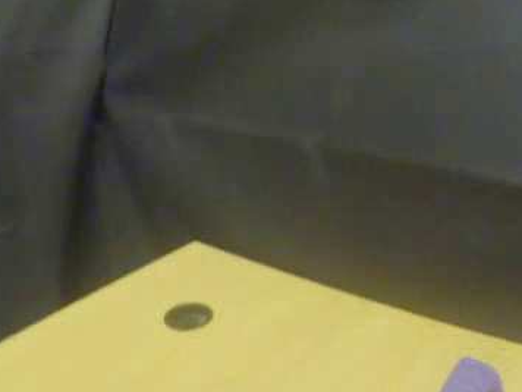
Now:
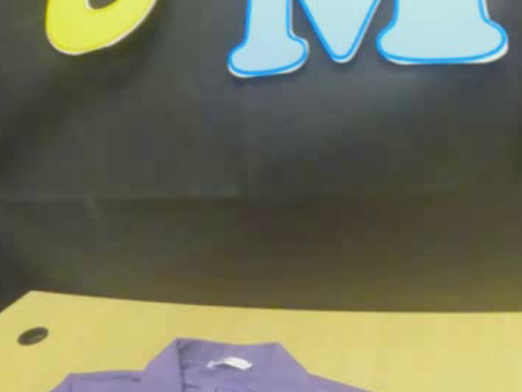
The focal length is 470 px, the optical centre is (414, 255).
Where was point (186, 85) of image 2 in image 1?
[502, 19]
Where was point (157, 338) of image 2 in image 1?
[383, 367]
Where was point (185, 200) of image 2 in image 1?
[472, 179]
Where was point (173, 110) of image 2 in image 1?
[482, 48]
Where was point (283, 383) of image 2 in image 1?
out of view
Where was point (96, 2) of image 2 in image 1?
out of view
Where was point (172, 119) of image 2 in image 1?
[477, 60]
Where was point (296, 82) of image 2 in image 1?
out of view
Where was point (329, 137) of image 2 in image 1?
out of view
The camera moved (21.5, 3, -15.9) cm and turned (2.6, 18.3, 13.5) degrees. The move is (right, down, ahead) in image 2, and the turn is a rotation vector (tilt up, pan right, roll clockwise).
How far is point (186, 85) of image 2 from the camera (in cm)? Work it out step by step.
Same point in image 1: (502, 19)
Lens distortion: too large to triangulate
Depth by eye: about 54.5 cm
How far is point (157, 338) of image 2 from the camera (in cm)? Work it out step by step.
Same point in image 1: (383, 367)
Lens distortion: too large to triangulate
Depth by eye: about 54.6 cm
